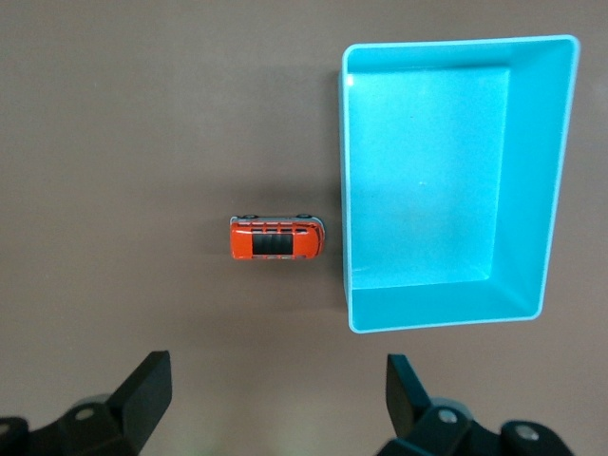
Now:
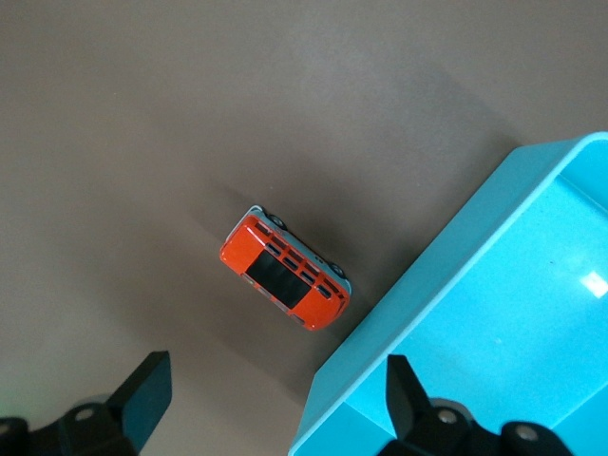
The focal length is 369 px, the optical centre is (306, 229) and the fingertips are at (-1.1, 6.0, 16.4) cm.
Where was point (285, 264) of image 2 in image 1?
[269, 232]
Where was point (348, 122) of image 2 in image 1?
[242, 133]
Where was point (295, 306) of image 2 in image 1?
[293, 250]
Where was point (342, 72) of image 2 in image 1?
[217, 111]
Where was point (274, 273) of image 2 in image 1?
[267, 241]
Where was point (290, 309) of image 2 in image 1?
[292, 254]
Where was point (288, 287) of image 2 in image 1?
[280, 243]
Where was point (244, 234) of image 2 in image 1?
[236, 235]
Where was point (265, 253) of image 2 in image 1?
[254, 235]
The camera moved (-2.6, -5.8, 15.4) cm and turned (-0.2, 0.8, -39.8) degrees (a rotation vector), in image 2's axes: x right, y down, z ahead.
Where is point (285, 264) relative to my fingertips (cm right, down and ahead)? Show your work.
In image 1: (269, 232)
Lens distortion: small
Without the rotation = (269, 232) rotated by (0.2, -0.8, 39.8) degrees = (271, 205)
Parallax in y = 205 − 264 = -59 px
Pixels from centre = 205 − 229 = -24 px
Depth = (focal length × move down − pixels from centre × move ahead) ÷ parallax = (369 × (-5.8) − (-24) × 15.4) ÷ (-59) = (-2140.2 − (-369.6)) ÷ (-59) = -1770.6 ÷ (-59) = 30.0 cm
Right of the camera = (x − centre x) × depth ÷ focal length = (285 − 306) × 30.0 ÷ 369 = -1.7 cm
Down from the camera = (y − centre y) × depth ÷ focal length = (264 − 229) × 30.0 ÷ 369 = 2.8 cm
From the fingertips = (right, down, depth) − fingertips = (-1.7, 2.8, 30.0) − (-1.1, 6.0, 16.4) = (-0.6, -3.2, 13.6) cm
Is that point where the fingertips would close? no
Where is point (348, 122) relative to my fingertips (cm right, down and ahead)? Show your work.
In image 1: (242, 133)
Lens distortion: small
Without the rotation = (242, 133) rotated by (0.2, -0.8, 39.8) degrees = (314, 111)
Parallax in x = 314 − 348 = -34 px
Pixels from centre = 314 − 306 = 8 px
Depth = (focal length × move right − pixels from centre × move ahead) ÷ parallax = (369 × (-2.6) − 8 × 15.4) ÷ (-34) = (-959.4 − 123.2) ÷ (-34) = -1082.6 ÷ (-34) = 31.8 cm
Right of the camera = (x − centre x) × depth ÷ focal length = (348 − 306) × 31.8 ÷ 369 = 3.6 cm
Down from the camera = (y − centre y) × depth ÷ focal length = (122 − 229) × 31.8 ÷ 369 = -9.2 cm
From the fingertips = (right, down, depth) − fingertips = (3.6, -9.2, 31.8) − (-1.1, 6.0, 16.4) = (4.7, -15.2, 15.4) cm
Is that point where the fingertips would close? no
